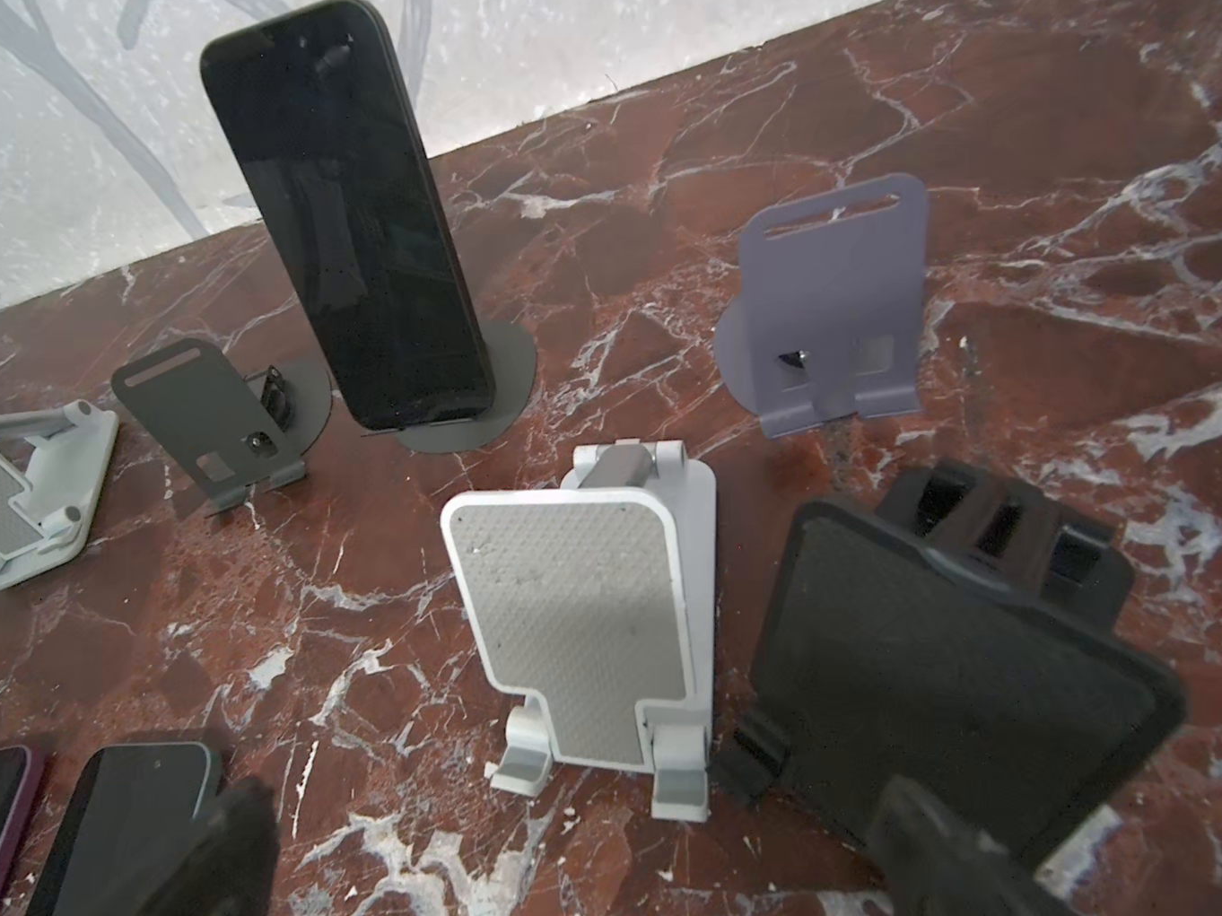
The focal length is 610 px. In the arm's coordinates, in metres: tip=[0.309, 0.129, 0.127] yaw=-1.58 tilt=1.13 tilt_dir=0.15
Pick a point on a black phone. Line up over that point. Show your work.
Black phone: pixel (306, 88)
Going straight down, the gripper lands at: (690, 871)
Offset right in the picture: about -0.078 m
Offset up in the picture: about 0.206 m
Picture right, in the arm's axes = (cos(yaw), sin(yaw)) = (cos(-1.58), sin(-1.58)) = (-0.009, -1.000)
Picture up, in the arm's axes = (-sin(yaw), cos(yaw)) = (1.000, -0.009)
Move = offset right * picture right + offset up * picture up = -0.078 * (-0.009, -1.000) + 0.206 * (1.000, -0.009) = (0.207, 0.076) m
Target = tip + move = (0.309, 0.129) + (0.207, 0.076) = (0.516, 0.205) m
Length of the move = sqrt(0.207^2 + 0.076^2) = 0.221 m
Already lined up (within 0.02 m)? 0.221 >= 0.02, so no
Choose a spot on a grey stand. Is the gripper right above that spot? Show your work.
Grey stand: pixel (820, 324)
Going straight down, the gripper lands at: (690, 871)
Offset right in the picture: about 0.076 m
Offset up in the picture: about 0.151 m
Picture right, in the arm's axes = (cos(yaw), sin(yaw)) = (cos(-1.58), sin(-1.58)) = (-0.009, -1.000)
Picture up, in the arm's axes = (-sin(yaw), cos(yaw)) = (1.000, -0.009)
Move = offset right * picture right + offset up * picture up = 0.076 * (-0.009, -1.000) + 0.151 * (1.000, -0.009) = (0.150, -0.077) m
Target = tip + move = (0.309, 0.129) + (0.150, -0.077) = (0.459, 0.052) m
Length of the move = sqrt(0.150^2 + (-0.077)^2) = 0.169 m
Lined up (within 0.02 m)? 0.169 >= 0.02, so no
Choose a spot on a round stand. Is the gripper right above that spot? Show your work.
Round stand: pixel (510, 342)
Going straight down, the gripper lands at: (690, 871)
Offset right in the picture: about -0.067 m
Offset up in the picture: about 0.232 m
Picture right, in the arm's axes = (cos(yaw), sin(yaw)) = (cos(-1.58), sin(-1.58)) = (-0.009, -1.000)
Picture up, in the arm's axes = (-sin(yaw), cos(yaw)) = (1.000, -0.009)
Move = offset right * picture right + offset up * picture up = -0.067 * (-0.009, -1.000) + 0.232 * (1.000, -0.009) = (0.233, 0.065) m
Target = tip + move = (0.309, 0.129) + (0.233, 0.065) = (0.542, 0.194) m
Length of the move = sqrt(0.233^2 + 0.065^2) = 0.242 m
Lined up (within 0.02 m)? 0.242 >= 0.02, so no
